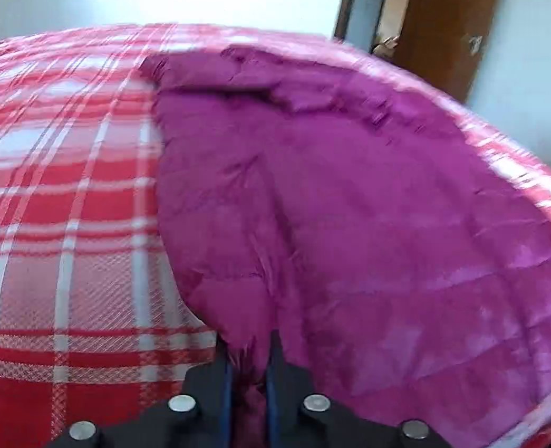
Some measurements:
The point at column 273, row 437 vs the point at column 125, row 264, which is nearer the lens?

the point at column 273, row 437

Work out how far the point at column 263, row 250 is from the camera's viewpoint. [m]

around 0.153 m

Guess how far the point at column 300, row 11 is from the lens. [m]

around 2.126 m

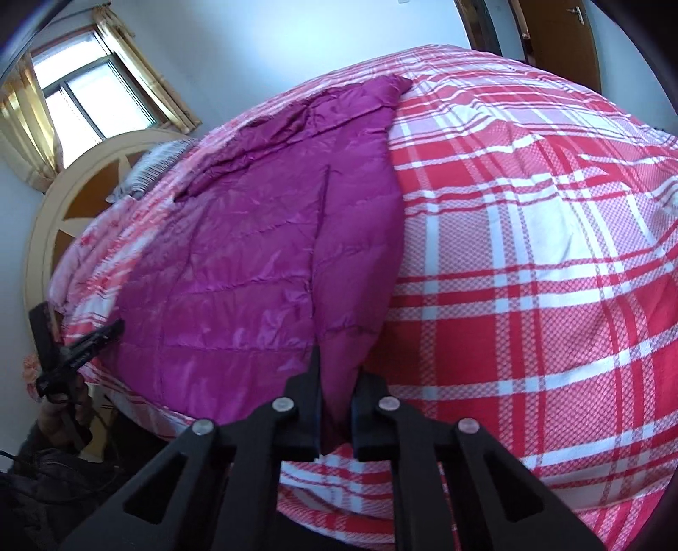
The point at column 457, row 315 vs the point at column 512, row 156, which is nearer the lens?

the point at column 457, row 315

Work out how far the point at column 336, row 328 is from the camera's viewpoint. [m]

around 0.109 m

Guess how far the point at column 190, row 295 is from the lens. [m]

around 0.216 m

